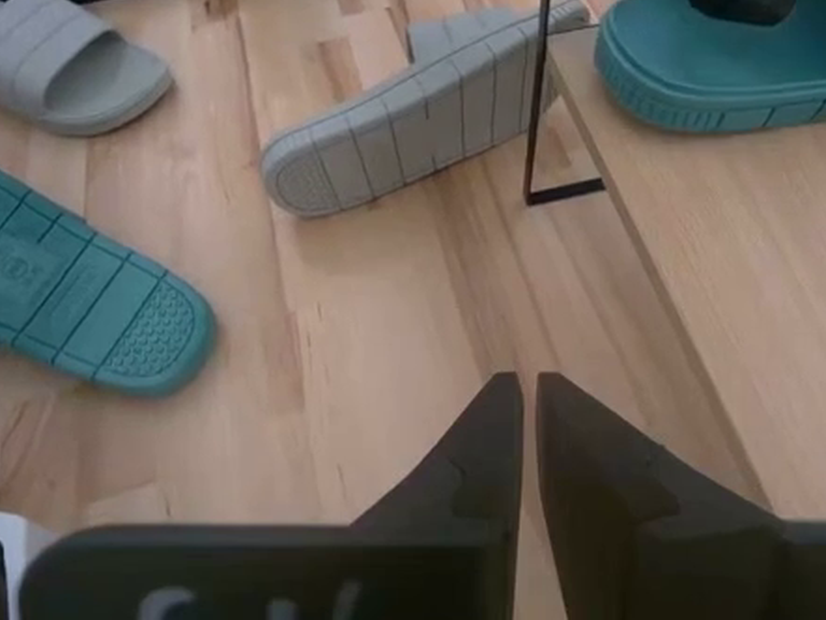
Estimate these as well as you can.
Query: What's the offset between my fingertips and the teal slide near (819, 51), per axis of my own frame, in centimetres?
Result: 15.0 cm to the right, 6.1 cm up and 20.8 cm forward
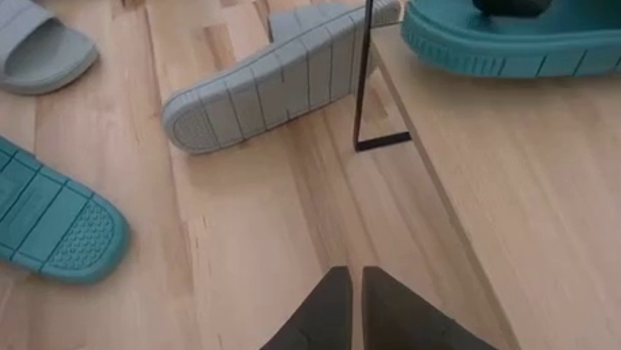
Query: What's the offset between my fingertips and the thin black leg near (365, 68), per axis of my own frame, in centimetres?
Result: 2.6 cm to the right, 3.5 cm up and 27.3 cm forward
